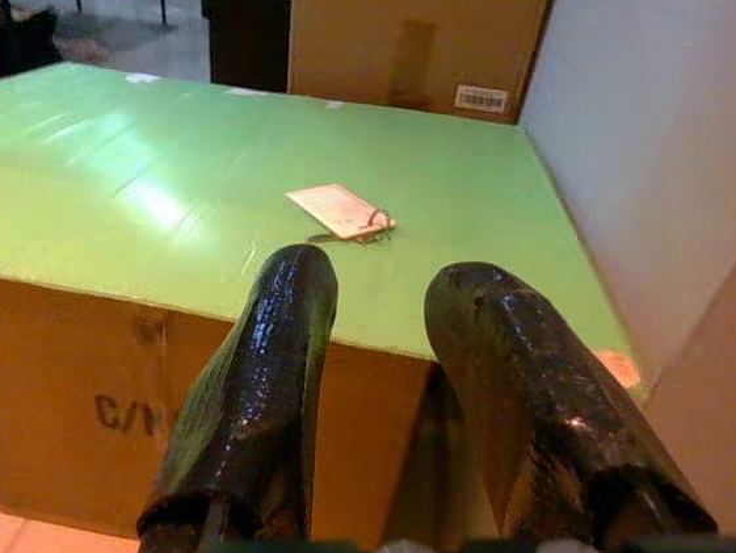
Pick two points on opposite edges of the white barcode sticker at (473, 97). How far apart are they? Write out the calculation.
True span ≈ 7.3 cm
Edges: (455, 95), (508, 103)
Span in pixels = sqrt((508 - 455)^2 + (103 - 95)^2) = 54 px
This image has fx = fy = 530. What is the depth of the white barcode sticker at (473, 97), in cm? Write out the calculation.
Depth = focal length * true span / span in pixels = 530 * 7.3 / 54 = 71.6 cm
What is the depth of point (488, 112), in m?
0.730
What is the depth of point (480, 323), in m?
0.079
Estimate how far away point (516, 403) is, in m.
0.066
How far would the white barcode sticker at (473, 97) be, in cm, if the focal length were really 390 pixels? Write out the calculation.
Depth = focal length * true span / span in pixels = 390 * 7.3 / 54 = 52.7 cm
